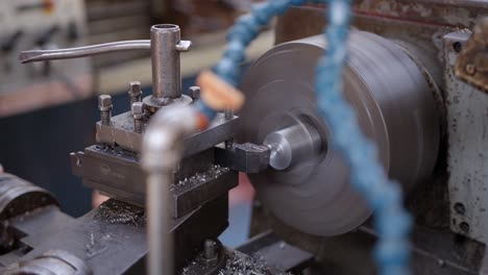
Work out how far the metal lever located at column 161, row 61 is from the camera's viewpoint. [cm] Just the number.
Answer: 95.4
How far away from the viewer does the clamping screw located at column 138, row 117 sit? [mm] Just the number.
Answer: 958
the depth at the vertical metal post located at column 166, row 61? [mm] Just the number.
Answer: 953
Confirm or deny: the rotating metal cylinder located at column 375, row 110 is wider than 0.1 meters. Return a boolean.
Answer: true
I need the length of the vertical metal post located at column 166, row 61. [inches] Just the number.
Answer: 3.1
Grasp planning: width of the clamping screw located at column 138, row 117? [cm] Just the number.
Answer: 1.1
